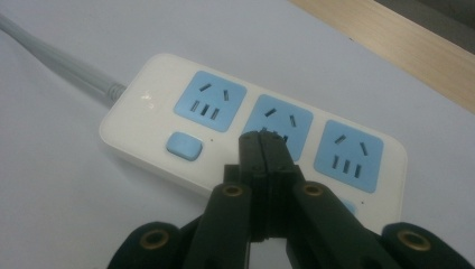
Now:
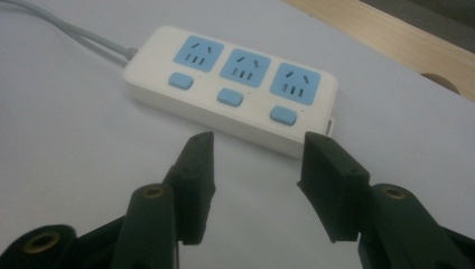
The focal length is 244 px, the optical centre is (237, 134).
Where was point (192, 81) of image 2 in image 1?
[200, 147]
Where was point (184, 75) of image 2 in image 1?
[189, 137]
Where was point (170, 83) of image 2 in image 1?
[169, 149]
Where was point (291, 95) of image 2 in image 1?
[345, 175]
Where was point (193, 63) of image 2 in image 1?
[202, 116]
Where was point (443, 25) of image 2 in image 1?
[454, 30]
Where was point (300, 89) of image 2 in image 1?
[357, 164]
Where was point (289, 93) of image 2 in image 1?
[342, 172]
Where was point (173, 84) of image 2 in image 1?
[172, 151]
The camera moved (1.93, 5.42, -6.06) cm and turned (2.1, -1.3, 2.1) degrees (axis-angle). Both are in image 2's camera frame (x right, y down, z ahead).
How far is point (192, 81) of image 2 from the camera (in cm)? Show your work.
Match in image 1: (200, 147)
Lens distortion: small
Corrected for the turn = (200, 147) rotated by (-2.1, 1.3, -2.1) degrees = (206, 157)
Disparity in y = 157 − 81 = 76 px
Pixels from centre = 157 − 134 = 23 px
Depth = (focal length × move down − pixels from centre × move ahead) / disparity = (244 × 5.42 − 23 × (-6.06)) / 76 = (1322.48 − (-139.38)) / 76 = 1461.86 / 76 = 19.2 cm
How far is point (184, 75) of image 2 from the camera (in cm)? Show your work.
Match in image 1: (189, 137)
Lens distortion: small
Corrected for the turn = (189, 137) rotated by (-2.1, 1.3, -2.1) degrees = (195, 148)
Disparity in y = 148 − 75 = 73 px
Pixels from centre = 148 − 134 = 14 px
Depth = (focal length × move down − pixels from centre × move ahead) / disparity = (244 × 5.42 − 14 × (-6.06)) / 73 = (1322.48 − (-84.84)) / 73 = 1407.32 / 73 = 19.3 cm
